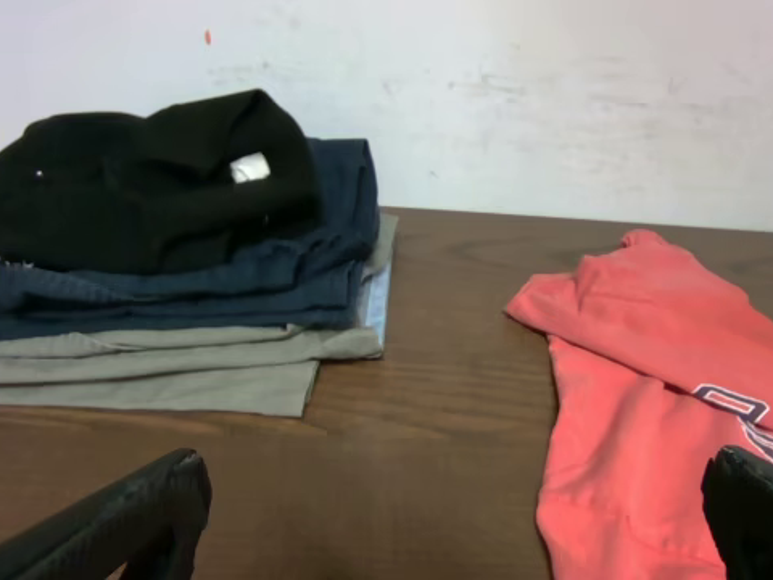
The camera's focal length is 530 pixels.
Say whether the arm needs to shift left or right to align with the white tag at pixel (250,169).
I'm going with left.
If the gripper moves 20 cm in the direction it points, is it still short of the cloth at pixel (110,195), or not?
yep
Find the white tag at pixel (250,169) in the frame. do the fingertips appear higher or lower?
The fingertips are lower in the frame.
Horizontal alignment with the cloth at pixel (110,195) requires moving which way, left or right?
Left, as far as I can tell.
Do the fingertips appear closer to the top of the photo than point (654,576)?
Yep.
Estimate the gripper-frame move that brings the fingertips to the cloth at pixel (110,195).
You'd move 24.5 cm left, 2.8 cm down and 28.4 cm forward.
